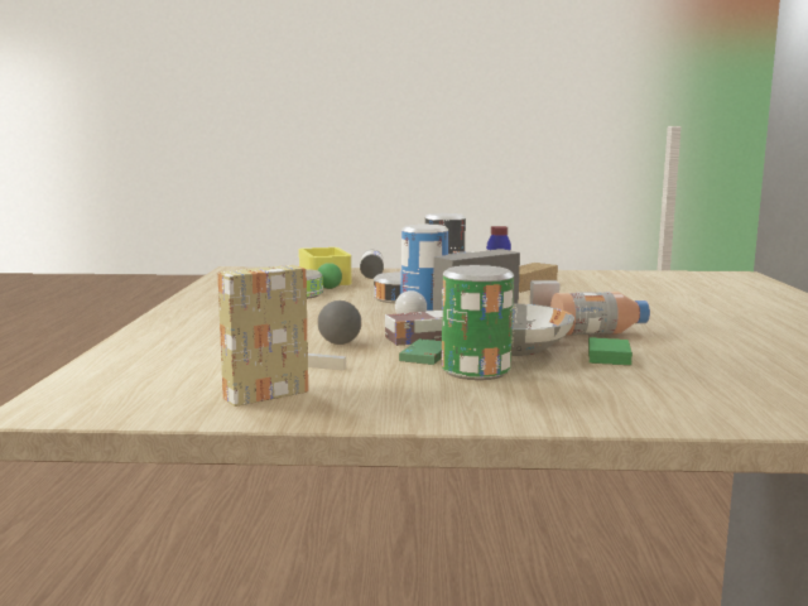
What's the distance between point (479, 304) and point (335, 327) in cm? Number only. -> 20.4
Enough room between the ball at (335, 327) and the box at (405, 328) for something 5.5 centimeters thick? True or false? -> false
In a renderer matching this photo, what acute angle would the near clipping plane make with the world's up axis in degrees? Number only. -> 12
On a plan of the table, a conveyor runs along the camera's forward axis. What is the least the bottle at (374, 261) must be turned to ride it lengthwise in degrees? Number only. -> 2
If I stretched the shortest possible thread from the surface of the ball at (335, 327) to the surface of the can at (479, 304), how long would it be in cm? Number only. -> 12.6
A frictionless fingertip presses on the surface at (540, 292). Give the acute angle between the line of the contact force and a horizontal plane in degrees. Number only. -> 0
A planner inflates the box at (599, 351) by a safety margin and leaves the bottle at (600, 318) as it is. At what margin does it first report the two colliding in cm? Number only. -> 4.9
